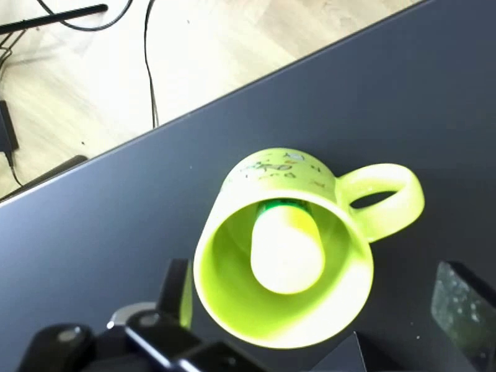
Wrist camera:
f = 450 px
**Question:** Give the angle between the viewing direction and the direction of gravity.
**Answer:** 17°

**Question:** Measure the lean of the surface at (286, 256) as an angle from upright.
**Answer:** 58°

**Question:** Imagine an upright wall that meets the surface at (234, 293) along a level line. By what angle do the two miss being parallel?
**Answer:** 4°

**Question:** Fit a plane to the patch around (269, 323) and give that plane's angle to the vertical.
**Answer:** 15°

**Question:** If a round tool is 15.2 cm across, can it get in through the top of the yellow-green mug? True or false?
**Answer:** False

